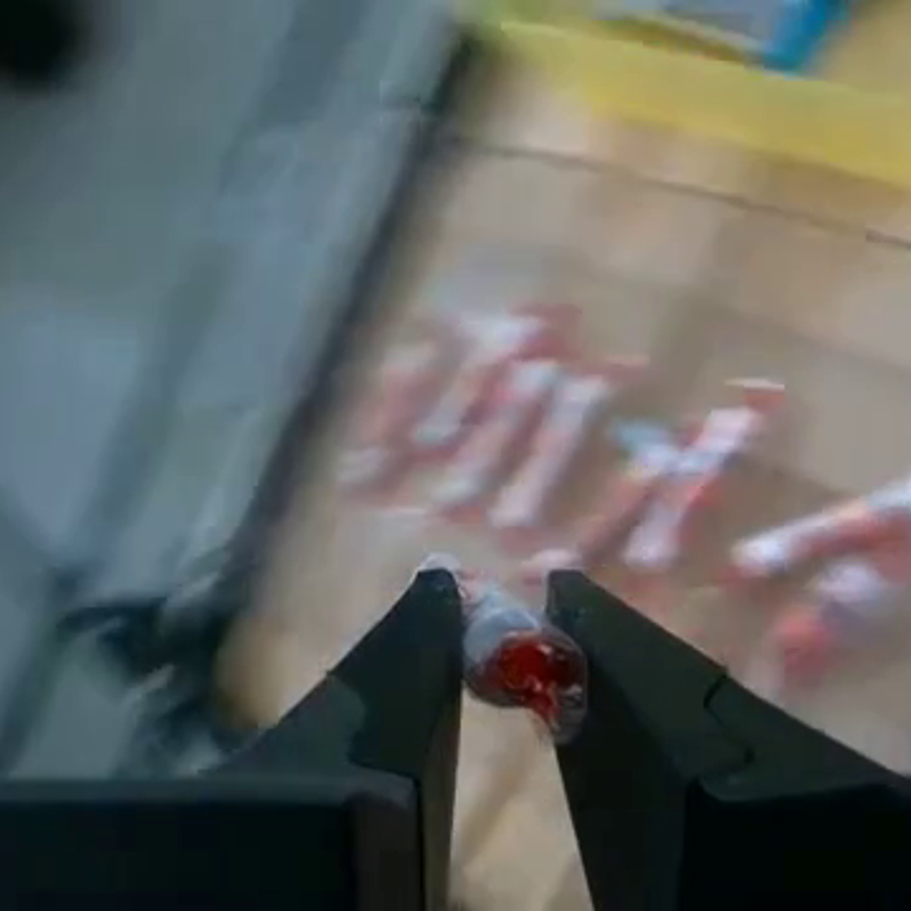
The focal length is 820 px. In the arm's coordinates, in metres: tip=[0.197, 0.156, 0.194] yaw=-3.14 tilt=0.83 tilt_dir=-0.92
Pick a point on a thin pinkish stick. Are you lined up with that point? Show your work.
Thin pinkish stick: pixel (525, 664)
Going straight down, the gripper lands at: (794, 656)
Offset right in the picture ~ 0.011 m, ignoring height (the point only appears left of the landing spot because of the viewpoint)
Offset up in the picture ~ -0.008 m
Picture right, in the arm's axes = (cos(yaw), sin(yaw)) = (cos(-3.14), sin(-3.14)) = (-1.000, -0.002)
Picture up, in the arm's axes = (-sin(yaw), cos(yaw)) = (0.002, -1.000)
Move = offset right * picture right + offset up * picture up = 0.011 * (-1.000, -0.002) + (-0.008) * (0.002, -1.000) = (-0.011, 0.008) m
Target = tip + move = (0.197, 0.156) + (-0.011, 0.008) = (0.186, 0.164) m
Distance to move = sqrt((-0.011)**2 + 0.008**2) = 0.014 m
Lined up (within 0.02 m)? 0.014 < 0.02, so yes
